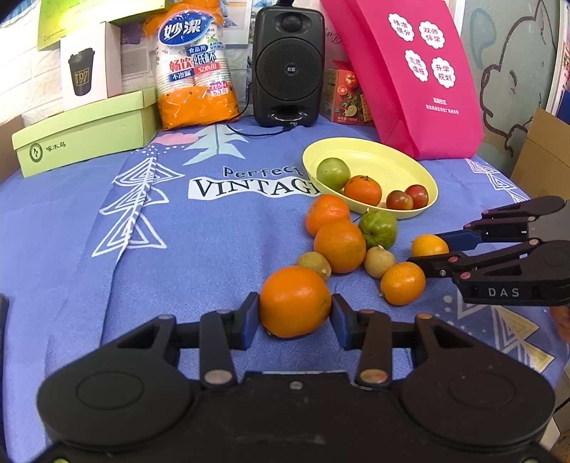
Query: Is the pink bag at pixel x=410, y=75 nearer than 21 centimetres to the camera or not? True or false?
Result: False
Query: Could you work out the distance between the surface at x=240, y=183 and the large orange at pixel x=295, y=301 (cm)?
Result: 19.5
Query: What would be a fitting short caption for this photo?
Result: Robot grippers handling fruit
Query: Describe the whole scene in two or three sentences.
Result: A table with a blue patterned cloth holds several pieces of fruit, some of them on a yellow plate. A black gripper in the foreground has an orange fruit between its fingers, and another black gripper reaches in from the right. Boxes, a speaker, an orange and white package and a large pink bag stand at the back.
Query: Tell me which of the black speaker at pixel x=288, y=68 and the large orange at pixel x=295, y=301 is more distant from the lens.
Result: black speaker
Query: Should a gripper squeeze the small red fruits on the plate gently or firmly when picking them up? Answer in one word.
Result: Gently
